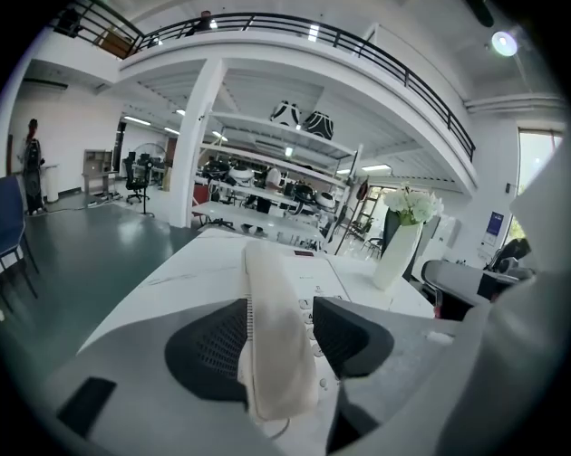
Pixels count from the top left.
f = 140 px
Along the camera's viewing axis, the spot at pixel 238,154 is 140 cm out.
Measured from the camera, the spot at pixel 229,165 is 164 cm away.
Seen from the camera, the spot at pixel 405,197 lies at a depth of 25 cm.
Of the spot at pixel 227,142 and the spot at pixel 233,223, the camera is closer to the spot at pixel 233,223.
